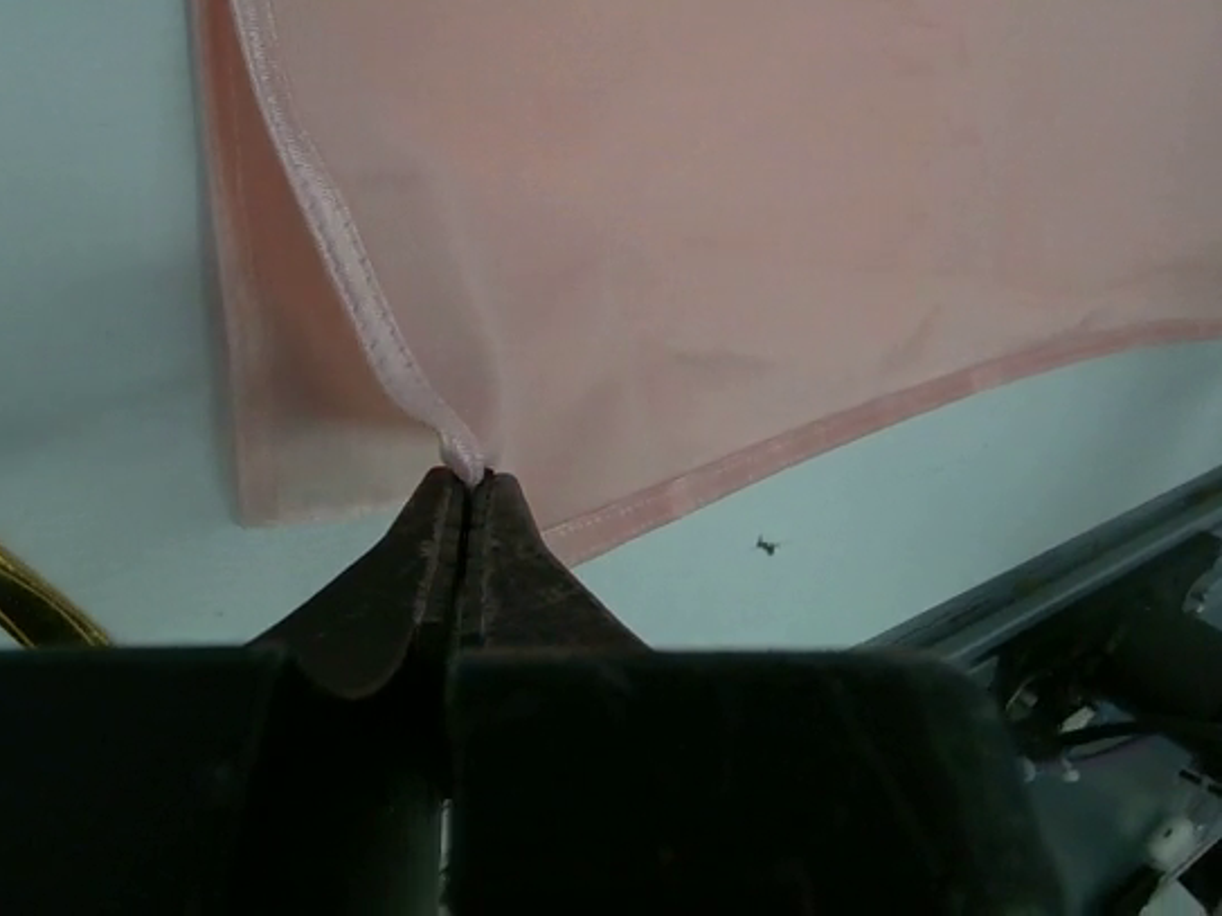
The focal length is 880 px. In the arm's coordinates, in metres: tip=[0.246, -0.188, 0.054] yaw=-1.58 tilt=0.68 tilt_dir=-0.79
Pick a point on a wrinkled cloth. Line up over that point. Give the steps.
Wrinkled cloth: at (649, 167)
Where the gripper would land: (368, 384)
Gap right in the image: about 0.074 m
Gap up in the image: about 0.039 m
Image right, in the arm's axes = (cos(yaw), sin(yaw)) = (cos(-1.58), sin(-1.58)) = (-0.009, -1.000)
Image up, in the arm's axes = (-sin(yaw), cos(yaw)) = (1.000, -0.009)
Move = gap right * image right + gap up * image up = 0.074 * (-0.009, -1.000) + 0.039 * (1.000, -0.009) = (0.038, -0.074) m
New position = tip + move = (0.246, -0.188) + (0.038, -0.074) = (0.284, -0.262) m
Distance to move = sqrt(0.038^2 + (-0.074)^2) = 0.083 m
Already lined up (within 0.02 m)? 0.083 >= 0.02, so no
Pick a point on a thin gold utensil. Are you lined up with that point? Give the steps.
Thin gold utensil: at (19, 599)
Where the gripper would land: (368, 384)
Gap right in the image: about -0.074 m
Gap up in the image: about -0.030 m
Image right, in the arm's axes = (cos(yaw), sin(yaw)) = (cos(-1.58), sin(-1.58)) = (-0.009, -1.000)
Image up, in the arm's axes = (-sin(yaw), cos(yaw)) = (1.000, -0.009)
Move = gap right * image right + gap up * image up = -0.074 * (-0.009, -1.000) + (-0.030) * (1.000, -0.009) = (-0.029, 0.074) m
New position = tip + move = (0.246, -0.188) + (-0.029, 0.074) = (0.217, -0.114) m
Distance to move = sqrt((-0.029)^2 + 0.074^2) = 0.079 m
Lined up (within 0.02 m)? 0.079 >= 0.02, so no
